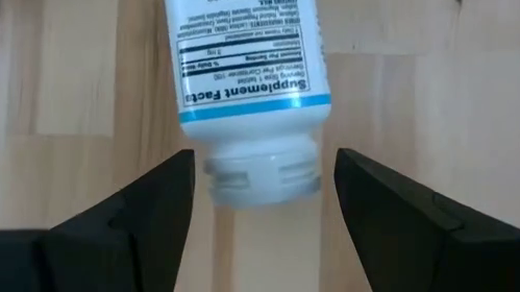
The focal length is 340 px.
<question>Estimate the camera's range to the white bottle. Reply in plain English.</question>
<answer>About 10 centimetres.</answer>
